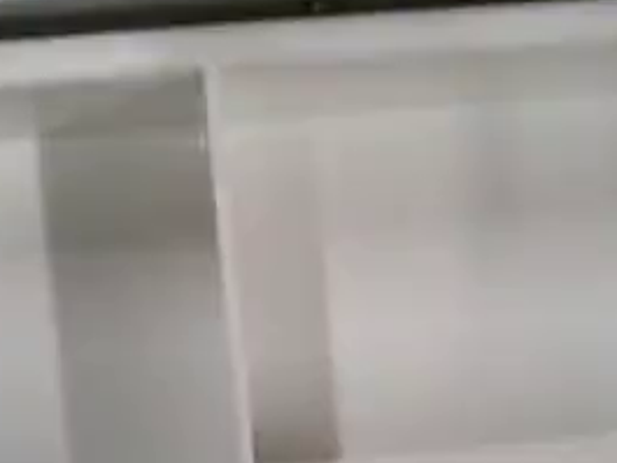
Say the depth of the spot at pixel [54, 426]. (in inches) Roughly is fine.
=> 6 inches
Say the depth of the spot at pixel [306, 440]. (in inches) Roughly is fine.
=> 6 inches
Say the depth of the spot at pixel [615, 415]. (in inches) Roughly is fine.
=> 7 inches
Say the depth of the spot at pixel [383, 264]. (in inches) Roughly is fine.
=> 7 inches
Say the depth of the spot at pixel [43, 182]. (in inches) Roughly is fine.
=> 6 inches
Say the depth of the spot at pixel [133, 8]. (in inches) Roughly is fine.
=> 5 inches
